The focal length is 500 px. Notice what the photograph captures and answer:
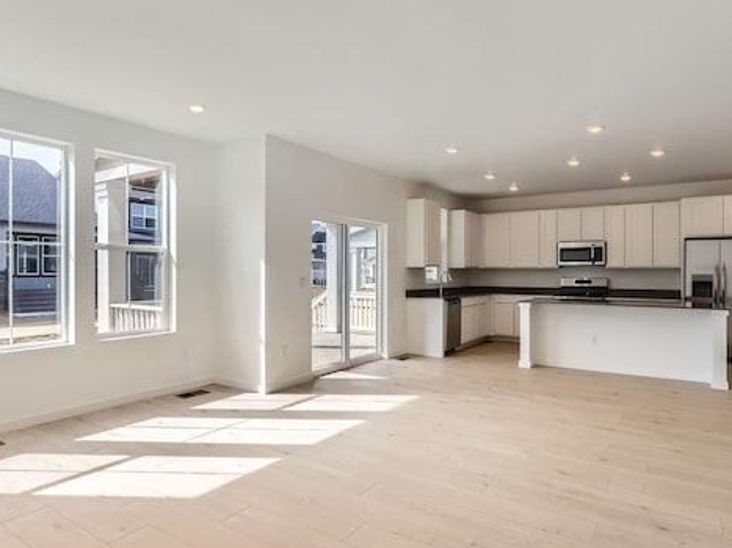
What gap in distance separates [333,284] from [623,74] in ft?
14.5

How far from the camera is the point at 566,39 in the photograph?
9.93 feet

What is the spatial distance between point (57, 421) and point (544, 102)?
476 cm

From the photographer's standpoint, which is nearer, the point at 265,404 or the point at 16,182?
the point at 16,182

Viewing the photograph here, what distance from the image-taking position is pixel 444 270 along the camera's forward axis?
25.4 ft

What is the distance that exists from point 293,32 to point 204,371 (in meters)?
3.75

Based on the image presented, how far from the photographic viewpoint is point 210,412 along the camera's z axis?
14.2 feet

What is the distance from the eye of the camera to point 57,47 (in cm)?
296

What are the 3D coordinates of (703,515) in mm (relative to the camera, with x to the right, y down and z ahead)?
(1741, 1257, 2689)

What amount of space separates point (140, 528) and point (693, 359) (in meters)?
5.93

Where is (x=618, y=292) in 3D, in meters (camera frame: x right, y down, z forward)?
(4.14, 0.30, 8.46)

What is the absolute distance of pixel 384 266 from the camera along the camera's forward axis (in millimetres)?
6971

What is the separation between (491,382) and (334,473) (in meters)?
3.01

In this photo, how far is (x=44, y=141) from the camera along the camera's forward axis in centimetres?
401

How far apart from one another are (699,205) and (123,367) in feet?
25.2

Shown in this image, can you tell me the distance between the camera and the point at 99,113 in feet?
14.0

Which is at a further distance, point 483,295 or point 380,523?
point 483,295

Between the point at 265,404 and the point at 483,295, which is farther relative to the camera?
the point at 483,295

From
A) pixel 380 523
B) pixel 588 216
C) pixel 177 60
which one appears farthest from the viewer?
pixel 588 216

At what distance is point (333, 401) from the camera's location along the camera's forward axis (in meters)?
4.79

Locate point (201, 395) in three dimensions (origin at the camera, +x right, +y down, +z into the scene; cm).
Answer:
(-166, 122, 490)

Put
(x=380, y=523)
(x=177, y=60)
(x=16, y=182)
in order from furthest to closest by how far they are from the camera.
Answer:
(x=16, y=182), (x=177, y=60), (x=380, y=523)

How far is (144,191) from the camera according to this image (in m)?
4.87
